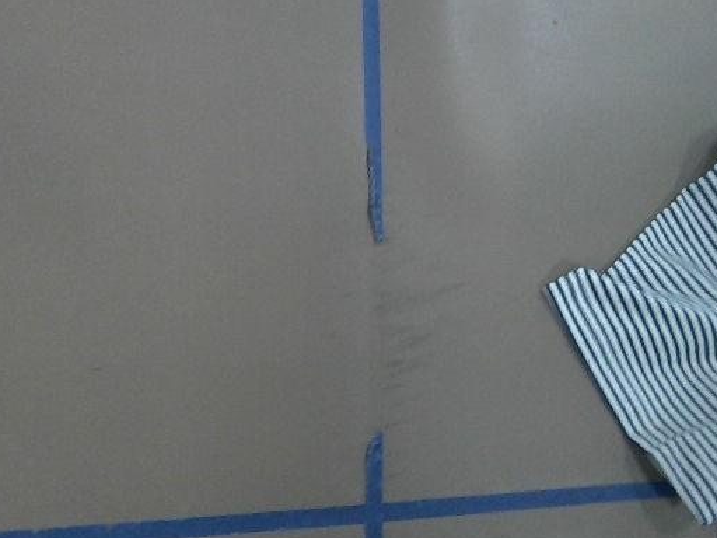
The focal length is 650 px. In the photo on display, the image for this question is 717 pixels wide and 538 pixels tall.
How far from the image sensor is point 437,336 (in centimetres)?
29.5

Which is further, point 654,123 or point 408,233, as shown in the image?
point 654,123

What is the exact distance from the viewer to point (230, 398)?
0.916 ft

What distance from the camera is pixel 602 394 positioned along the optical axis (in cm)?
30.0

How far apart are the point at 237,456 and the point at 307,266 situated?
8.5cm

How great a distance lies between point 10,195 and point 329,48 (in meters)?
0.159

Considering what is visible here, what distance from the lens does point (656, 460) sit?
0.969 feet

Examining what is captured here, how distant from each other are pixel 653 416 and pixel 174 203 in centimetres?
23.8

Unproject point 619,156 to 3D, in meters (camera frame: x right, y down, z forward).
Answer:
(0.130, -0.056, 0.322)

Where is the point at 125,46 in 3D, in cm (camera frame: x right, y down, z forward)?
(-10.9, -10.4, 30.3)

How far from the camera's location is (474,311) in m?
0.299

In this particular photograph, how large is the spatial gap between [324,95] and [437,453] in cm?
17.2

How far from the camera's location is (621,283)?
0.309 m

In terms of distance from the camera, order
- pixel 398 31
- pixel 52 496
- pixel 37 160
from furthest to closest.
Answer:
pixel 398 31 → pixel 37 160 → pixel 52 496

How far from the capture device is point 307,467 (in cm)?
27.8

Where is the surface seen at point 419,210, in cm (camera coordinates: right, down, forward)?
(2.9, -2.7, 30.4)

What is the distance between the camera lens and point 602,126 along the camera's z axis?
32.4 centimetres

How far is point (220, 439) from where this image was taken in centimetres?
27.6

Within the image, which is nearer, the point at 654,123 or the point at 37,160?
the point at 37,160

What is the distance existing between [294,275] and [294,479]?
0.087 metres

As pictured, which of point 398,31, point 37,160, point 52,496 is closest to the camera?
point 52,496

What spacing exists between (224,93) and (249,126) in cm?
2.0

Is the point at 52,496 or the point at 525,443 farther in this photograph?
the point at 525,443
